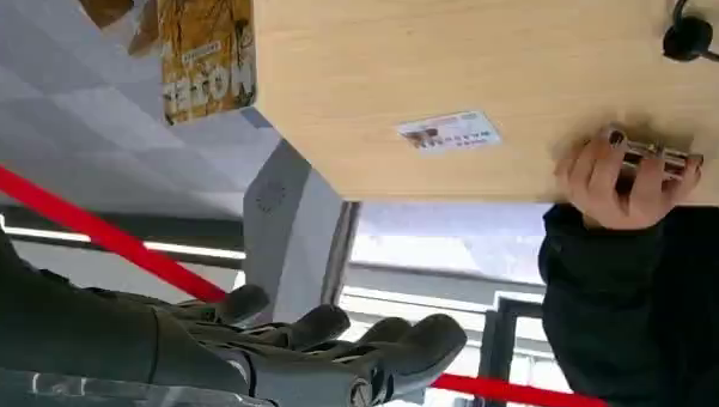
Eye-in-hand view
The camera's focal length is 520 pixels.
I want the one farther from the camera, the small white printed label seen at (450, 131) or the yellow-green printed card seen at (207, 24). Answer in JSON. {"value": "small white printed label"}
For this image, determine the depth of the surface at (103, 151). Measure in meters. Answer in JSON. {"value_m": 2.90}
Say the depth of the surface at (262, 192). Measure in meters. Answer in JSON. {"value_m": 1.44}
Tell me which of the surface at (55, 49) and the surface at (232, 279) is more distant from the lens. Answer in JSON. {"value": "surface at (232, 279)"}
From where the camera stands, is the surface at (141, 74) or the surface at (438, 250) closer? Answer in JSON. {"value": "surface at (141, 74)"}
